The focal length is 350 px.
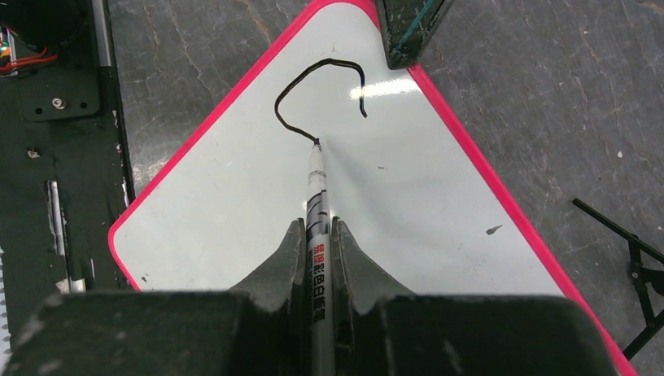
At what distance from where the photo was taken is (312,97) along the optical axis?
0.193 metres

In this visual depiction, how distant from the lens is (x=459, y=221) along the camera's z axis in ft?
0.590

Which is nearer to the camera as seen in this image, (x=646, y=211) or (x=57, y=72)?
(x=57, y=72)

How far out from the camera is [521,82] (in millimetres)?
420

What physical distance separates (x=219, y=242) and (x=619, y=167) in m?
0.466

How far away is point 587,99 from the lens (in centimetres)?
43.1

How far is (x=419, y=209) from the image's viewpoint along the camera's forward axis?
0.613 feet

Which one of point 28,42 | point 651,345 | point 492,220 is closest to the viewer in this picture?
point 492,220

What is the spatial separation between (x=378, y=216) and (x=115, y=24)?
1.158ft

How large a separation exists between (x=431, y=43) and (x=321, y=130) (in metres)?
0.280

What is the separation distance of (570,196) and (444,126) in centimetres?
33.3

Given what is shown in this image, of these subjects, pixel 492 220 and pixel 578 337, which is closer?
pixel 578 337

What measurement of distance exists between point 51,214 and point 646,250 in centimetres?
59.9

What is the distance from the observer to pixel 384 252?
0.668ft

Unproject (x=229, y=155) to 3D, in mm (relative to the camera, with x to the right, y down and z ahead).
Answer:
(-66, -21, 227)

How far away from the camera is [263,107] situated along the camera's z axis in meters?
0.207

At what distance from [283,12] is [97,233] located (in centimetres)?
30.0

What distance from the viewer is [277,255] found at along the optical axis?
0.334 feet

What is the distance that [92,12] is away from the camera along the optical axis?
1.160 ft

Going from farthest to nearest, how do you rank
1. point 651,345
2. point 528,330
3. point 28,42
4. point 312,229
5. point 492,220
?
point 651,345, point 28,42, point 492,220, point 312,229, point 528,330

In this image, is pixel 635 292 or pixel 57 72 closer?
pixel 57 72

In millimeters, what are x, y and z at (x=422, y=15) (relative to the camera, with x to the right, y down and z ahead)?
(39, -73, 150)

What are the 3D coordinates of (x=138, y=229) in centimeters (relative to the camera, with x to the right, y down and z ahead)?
(-15.8, 3.4, 28.4)
